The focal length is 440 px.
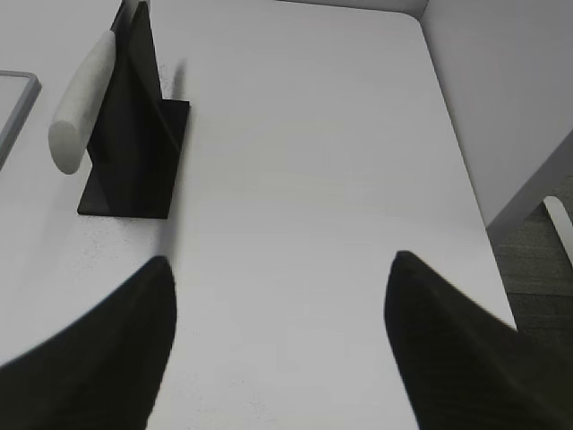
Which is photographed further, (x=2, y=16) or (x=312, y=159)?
(x=2, y=16)

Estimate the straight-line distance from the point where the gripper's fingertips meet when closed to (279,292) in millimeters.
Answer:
263

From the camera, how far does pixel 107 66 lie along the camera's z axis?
323 millimetres

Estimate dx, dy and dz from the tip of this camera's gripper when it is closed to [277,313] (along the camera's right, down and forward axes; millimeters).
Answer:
(-7, 71, 246)

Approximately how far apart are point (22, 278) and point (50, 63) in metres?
0.27

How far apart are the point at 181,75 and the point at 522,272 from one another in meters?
1.21

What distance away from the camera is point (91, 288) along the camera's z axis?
36.1 cm

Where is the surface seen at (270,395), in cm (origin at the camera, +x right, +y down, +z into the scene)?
(-1.3, 14.7, 33.0)

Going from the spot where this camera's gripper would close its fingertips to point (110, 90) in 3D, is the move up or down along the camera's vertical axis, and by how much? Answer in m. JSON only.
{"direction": "up", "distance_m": 0.104}

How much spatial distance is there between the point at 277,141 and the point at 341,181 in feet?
0.28

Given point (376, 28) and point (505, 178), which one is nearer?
point (505, 178)

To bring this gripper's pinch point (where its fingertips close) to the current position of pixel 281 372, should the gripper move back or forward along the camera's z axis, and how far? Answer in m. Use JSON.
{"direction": "forward", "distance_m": 0.220}

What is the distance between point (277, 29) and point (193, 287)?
0.39m

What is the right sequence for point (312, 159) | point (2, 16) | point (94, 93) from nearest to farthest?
point (94, 93)
point (312, 159)
point (2, 16)

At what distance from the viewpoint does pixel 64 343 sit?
0.255 feet

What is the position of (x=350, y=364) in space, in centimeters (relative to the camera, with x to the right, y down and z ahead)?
(4.9, 13.2, 35.1)

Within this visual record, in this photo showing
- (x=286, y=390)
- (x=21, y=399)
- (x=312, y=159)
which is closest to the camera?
(x=21, y=399)

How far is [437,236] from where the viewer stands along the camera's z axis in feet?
1.42

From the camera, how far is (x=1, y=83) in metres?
0.47

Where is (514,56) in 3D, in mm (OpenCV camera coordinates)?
(217, -136, 425)

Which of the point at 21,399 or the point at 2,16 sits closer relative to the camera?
the point at 21,399

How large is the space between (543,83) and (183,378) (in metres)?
0.38

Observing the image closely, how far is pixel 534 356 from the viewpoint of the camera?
0.07 metres

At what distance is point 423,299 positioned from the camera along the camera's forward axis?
0.309 feet

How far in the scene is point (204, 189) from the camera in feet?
1.42

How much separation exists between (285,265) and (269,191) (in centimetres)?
8.3

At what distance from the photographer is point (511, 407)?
6.0 centimetres
